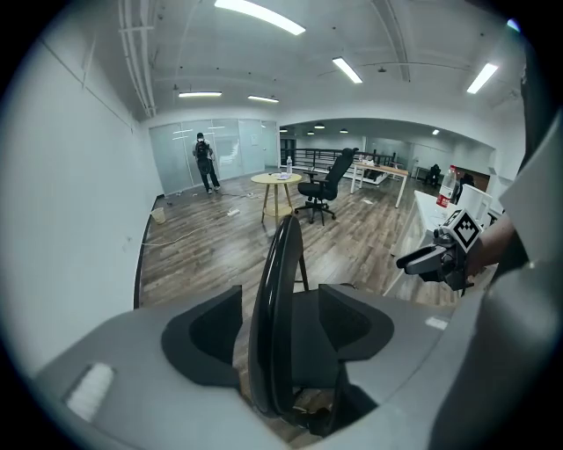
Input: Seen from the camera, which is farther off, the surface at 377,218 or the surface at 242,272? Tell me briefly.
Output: That's the surface at 377,218.
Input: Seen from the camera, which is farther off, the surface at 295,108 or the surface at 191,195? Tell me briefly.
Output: That's the surface at 295,108.
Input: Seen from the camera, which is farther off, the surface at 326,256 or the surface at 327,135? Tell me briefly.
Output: That's the surface at 327,135.
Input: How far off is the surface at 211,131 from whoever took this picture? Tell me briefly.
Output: Maybe 12.2 feet.
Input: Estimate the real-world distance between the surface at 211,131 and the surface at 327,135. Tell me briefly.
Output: They're about 14.0 feet apart.
